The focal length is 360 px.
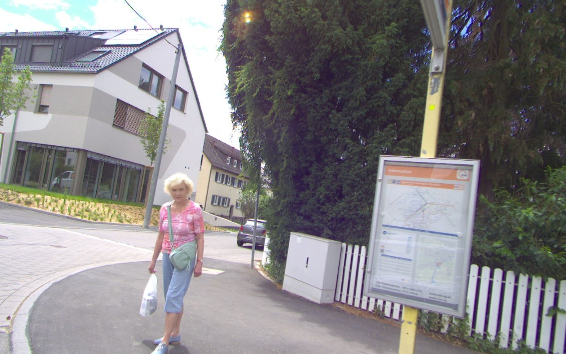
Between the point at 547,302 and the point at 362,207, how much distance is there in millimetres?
2754

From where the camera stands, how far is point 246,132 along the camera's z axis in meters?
8.53

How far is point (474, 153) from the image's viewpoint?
21.8 ft

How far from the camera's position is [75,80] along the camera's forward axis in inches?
814

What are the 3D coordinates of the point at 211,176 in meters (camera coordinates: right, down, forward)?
(-9.16, -0.08, 45.38)

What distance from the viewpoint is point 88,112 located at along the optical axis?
2006 cm

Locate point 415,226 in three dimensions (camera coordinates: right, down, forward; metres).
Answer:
(0.84, 0.30, 2.27)

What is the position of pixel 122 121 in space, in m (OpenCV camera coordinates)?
(-10.38, -3.43, 22.87)

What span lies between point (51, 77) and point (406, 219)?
24775 mm

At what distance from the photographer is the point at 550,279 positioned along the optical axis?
15.2 ft

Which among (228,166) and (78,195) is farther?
(228,166)

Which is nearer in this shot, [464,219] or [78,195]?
[464,219]

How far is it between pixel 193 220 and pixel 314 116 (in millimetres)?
3817

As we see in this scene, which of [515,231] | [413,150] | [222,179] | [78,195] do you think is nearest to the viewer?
[515,231]

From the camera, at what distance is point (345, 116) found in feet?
21.2

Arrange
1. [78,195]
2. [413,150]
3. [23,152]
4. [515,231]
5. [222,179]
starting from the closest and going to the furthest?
[515,231] → [413,150] → [78,195] → [23,152] → [222,179]

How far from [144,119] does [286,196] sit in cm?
1949

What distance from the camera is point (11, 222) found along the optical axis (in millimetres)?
10635

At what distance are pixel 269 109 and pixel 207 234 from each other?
4.20 metres

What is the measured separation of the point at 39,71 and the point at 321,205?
2215cm

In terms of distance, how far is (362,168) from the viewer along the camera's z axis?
20.1ft

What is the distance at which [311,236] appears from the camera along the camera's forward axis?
741 cm

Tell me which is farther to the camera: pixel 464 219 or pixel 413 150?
pixel 413 150
